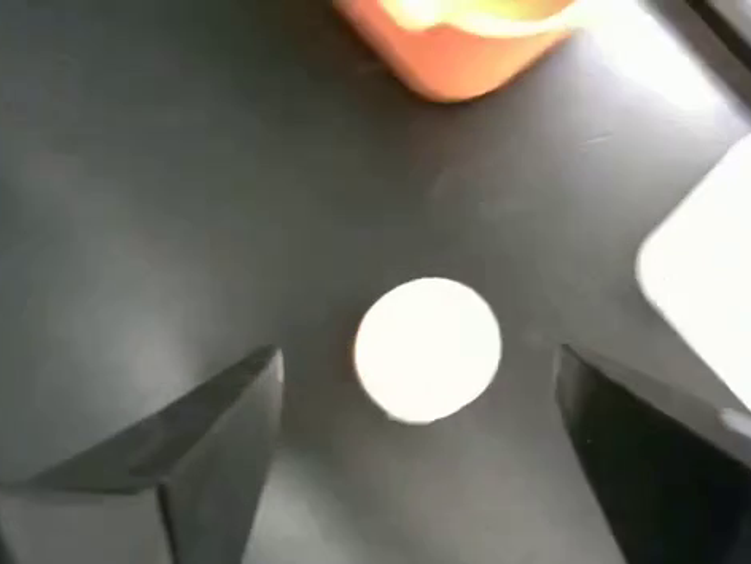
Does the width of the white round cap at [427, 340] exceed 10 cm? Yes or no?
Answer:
no
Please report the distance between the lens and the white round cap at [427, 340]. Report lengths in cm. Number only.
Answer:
17.0
